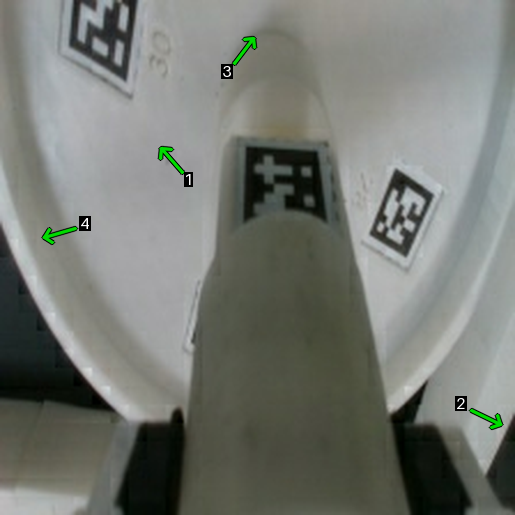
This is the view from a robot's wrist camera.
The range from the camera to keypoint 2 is 0.168 meters.
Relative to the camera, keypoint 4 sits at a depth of 0.150 meters.
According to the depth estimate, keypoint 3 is 0.130 meters from the camera.
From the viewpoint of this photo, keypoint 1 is 0.142 meters away.
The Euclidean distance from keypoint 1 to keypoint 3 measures 0.043 meters.
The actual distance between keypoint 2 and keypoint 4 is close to 0.206 meters.
